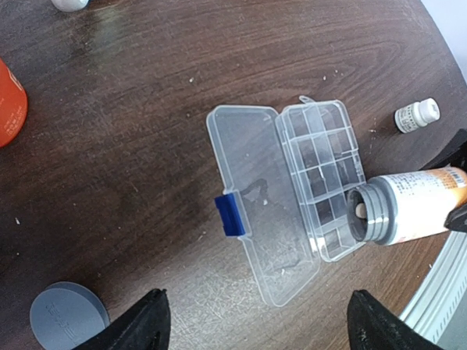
If you stood in front of the camera looking at it, would the bottle near 401,207 be on your right?
A. no
B. yes

A.

After turning the printed photo 180 degrees, which side of the bottle near 401,207 is the blue latch on, right or left?
A. right
B. left

A.

